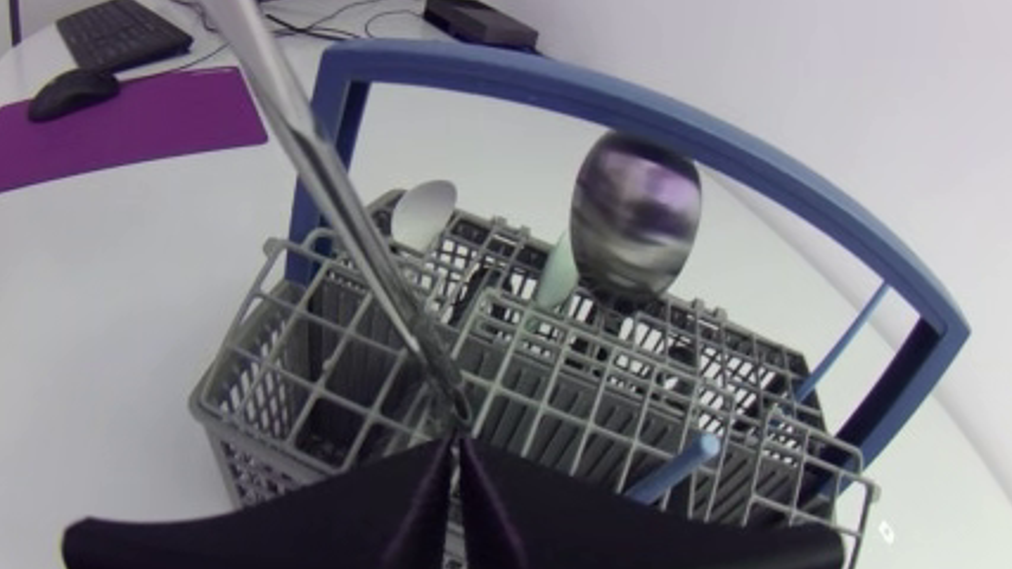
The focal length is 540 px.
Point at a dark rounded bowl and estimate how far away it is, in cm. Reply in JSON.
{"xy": [633, 216], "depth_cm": 15.3}
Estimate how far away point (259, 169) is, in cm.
46.2
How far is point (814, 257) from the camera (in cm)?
57.9
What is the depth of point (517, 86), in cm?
12.9
